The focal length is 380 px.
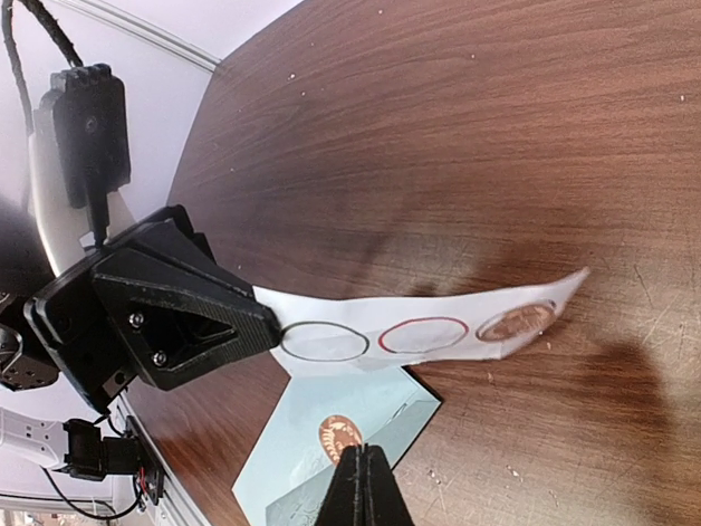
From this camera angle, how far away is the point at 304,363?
0.469ft

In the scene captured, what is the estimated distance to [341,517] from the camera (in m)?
0.060

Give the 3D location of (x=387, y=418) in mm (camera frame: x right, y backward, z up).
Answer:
(22, -215, -94)

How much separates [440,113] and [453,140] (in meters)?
0.028

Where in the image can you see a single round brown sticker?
(339, 431)

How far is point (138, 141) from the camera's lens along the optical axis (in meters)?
0.661

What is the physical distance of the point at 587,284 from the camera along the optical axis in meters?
0.157

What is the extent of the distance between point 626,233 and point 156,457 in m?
0.603

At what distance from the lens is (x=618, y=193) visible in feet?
0.501

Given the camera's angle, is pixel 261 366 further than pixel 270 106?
No

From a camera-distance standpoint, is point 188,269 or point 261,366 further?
point 261,366

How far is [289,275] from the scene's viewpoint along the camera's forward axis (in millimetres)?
321

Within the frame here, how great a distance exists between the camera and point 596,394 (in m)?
0.141

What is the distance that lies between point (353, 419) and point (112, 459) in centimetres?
45.7

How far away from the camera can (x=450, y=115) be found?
0.784 feet

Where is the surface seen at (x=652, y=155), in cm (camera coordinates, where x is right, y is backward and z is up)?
(15.1, -14.2, 5.3)

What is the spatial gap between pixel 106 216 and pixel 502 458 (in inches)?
8.71

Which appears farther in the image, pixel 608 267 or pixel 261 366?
pixel 261 366
